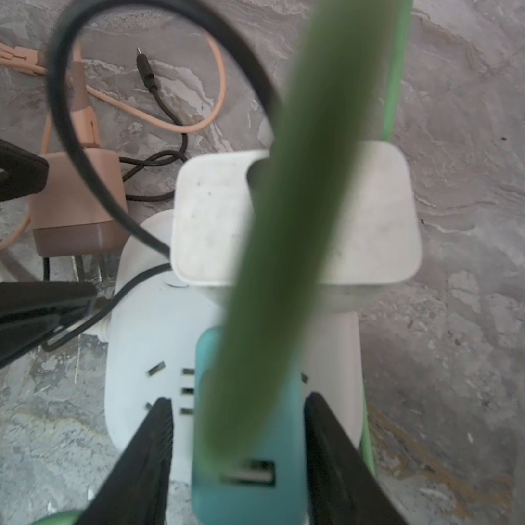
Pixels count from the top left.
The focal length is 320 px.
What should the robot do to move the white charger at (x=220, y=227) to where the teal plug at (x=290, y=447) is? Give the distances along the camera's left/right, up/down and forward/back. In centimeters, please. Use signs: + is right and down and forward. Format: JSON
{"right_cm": 2, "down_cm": 5, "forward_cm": 0}
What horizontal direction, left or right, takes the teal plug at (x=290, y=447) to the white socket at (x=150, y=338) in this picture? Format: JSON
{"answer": "left"}
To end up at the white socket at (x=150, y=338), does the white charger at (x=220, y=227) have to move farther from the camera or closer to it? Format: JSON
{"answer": "farther"}
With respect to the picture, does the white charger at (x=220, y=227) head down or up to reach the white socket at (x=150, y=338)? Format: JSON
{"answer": "down"}
